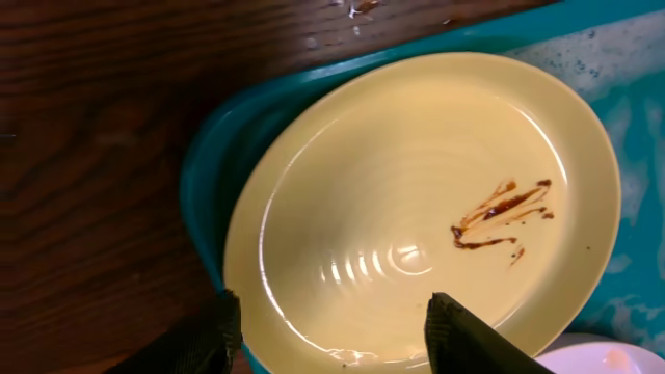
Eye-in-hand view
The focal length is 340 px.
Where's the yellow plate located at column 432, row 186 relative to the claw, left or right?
From what I can see, right.
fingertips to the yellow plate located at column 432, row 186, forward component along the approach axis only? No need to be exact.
Around 81 millimetres forward.
